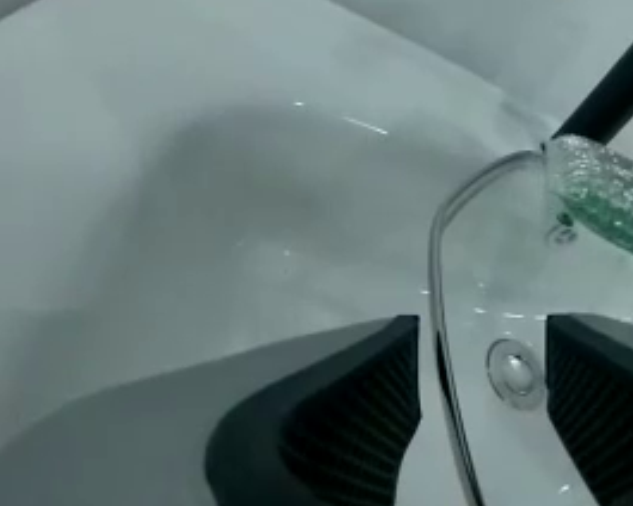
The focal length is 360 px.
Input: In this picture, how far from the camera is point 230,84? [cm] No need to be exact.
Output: 18
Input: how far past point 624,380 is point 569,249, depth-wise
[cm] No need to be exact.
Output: 19
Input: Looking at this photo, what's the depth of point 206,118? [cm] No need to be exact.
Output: 16
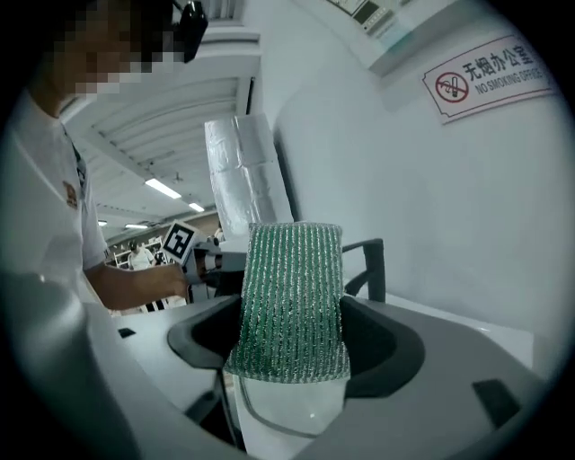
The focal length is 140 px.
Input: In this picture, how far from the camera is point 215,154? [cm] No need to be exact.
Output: 59
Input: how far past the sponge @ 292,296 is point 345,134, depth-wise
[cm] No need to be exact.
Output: 25
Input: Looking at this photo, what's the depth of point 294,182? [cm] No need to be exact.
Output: 73
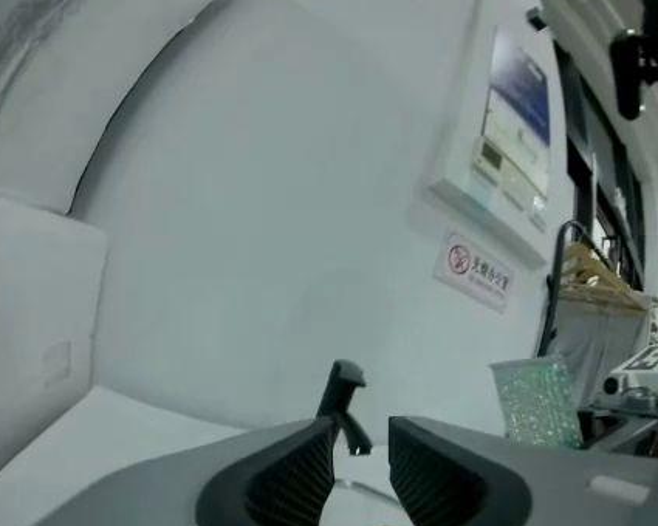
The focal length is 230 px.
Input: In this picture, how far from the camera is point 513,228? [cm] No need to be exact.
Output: 47
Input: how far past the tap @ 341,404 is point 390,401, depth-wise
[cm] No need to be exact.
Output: 12
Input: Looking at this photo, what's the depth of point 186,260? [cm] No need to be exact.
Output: 35
